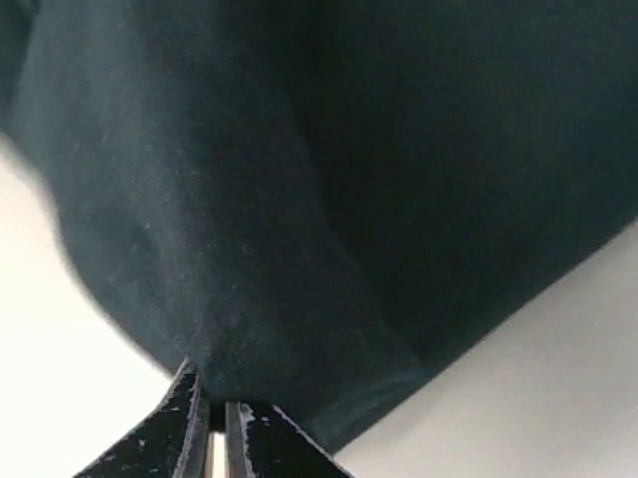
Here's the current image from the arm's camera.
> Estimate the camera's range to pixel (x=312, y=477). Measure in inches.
3.2
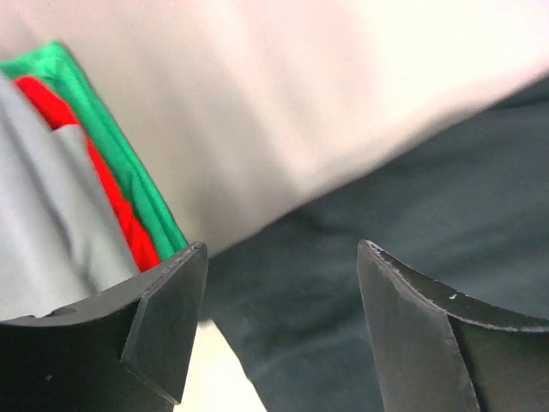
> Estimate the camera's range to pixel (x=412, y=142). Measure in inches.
7.3
